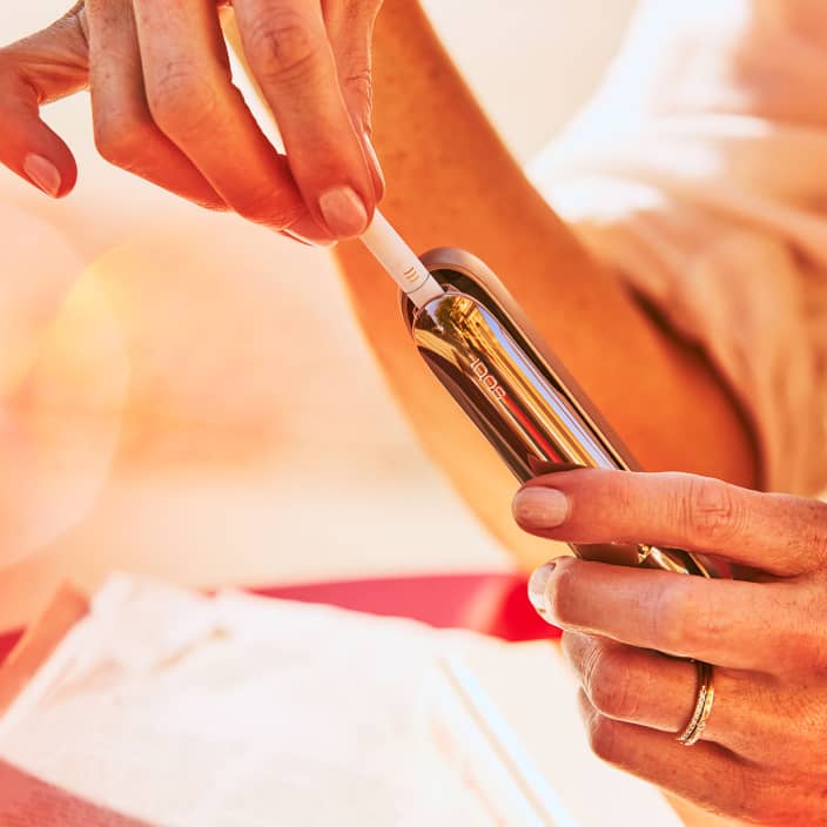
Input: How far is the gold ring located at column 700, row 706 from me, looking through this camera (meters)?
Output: I'd say 0.306 m.
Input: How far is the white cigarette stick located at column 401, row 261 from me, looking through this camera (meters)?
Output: I'd say 0.292 m.
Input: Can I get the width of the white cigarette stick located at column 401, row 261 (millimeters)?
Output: Approximately 7 mm.
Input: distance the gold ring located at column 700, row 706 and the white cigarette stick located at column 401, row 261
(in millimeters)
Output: 119 mm
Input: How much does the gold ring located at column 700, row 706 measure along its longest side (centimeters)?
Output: That's around 1.9 cm.
